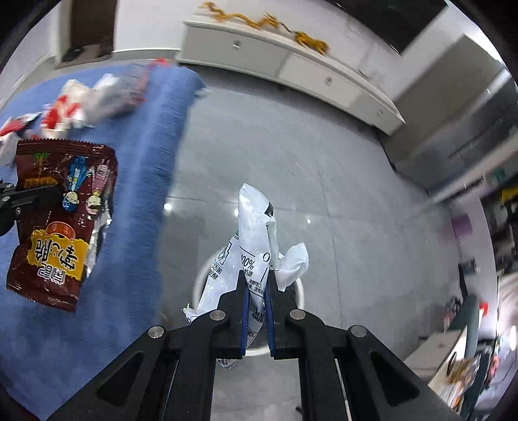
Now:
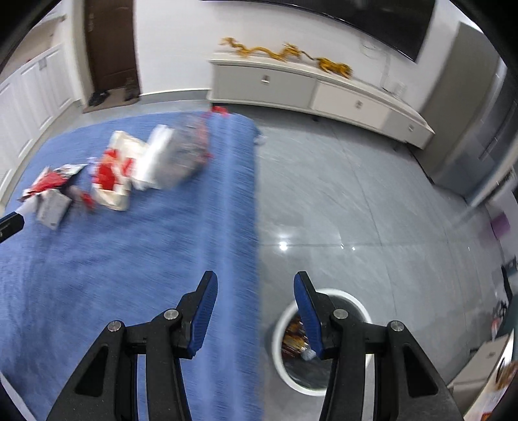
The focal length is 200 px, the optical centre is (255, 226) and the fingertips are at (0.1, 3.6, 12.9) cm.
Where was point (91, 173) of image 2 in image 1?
[42, 117]
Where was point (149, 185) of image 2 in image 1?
[85, 124]
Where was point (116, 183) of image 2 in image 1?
[58, 122]
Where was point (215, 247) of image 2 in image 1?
[125, 175]
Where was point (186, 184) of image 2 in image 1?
[115, 123]
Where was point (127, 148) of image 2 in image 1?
[75, 94]
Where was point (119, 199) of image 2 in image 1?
[58, 135]
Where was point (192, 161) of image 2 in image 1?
[124, 102]
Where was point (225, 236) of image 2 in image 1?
[136, 166]
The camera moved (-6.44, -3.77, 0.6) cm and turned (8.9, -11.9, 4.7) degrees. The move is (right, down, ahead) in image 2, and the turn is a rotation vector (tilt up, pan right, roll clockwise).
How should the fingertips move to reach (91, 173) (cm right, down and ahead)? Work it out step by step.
In image 1: (42, 117)
Lens distortion: too large to triangulate
Depth ≈ 20.4 cm
Right of the camera ≈ -23.3 cm
Down from the camera ≈ -7.4 cm
From the fingertips = (right, down, depth) − fingertips = (-23.3, -7.4, 20.4) − (0.1, 3.6, 12.9) = (-23.4, -11.0, 7.5) cm
Is that point where the fingertips would close? no
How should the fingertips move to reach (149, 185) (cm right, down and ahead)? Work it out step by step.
In image 1: (85, 124)
Lens distortion: too large to triangulate
Depth ≈ 22.0 cm
Right of the camera ≈ -13.1 cm
Down from the camera ≈ -5.1 cm
From the fingertips = (right, down, depth) − fingertips = (-13.1, -5.1, 22.0) − (0.1, 3.6, 12.9) = (-13.2, -8.7, 9.1) cm
Is that point where the fingertips would close? no
